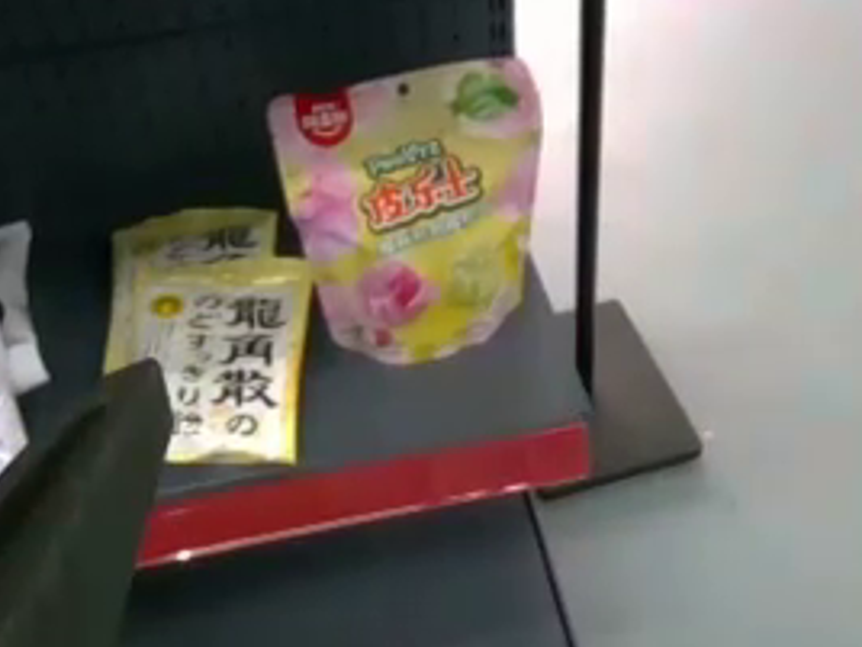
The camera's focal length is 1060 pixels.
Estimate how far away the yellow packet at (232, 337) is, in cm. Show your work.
Actual size ~ 14.9 cm
Edge pixels: (109, 327), (305, 344)
Size in pixels = sqrt((305 - 109)**2 + (344 - 327)**2) = 197 px
Distance = focal length * actual size / size in pixels = 1060 * 14.9 / 197 = 80.2 cm
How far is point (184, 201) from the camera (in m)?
0.869
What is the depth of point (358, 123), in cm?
64.8
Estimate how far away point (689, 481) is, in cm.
133.9
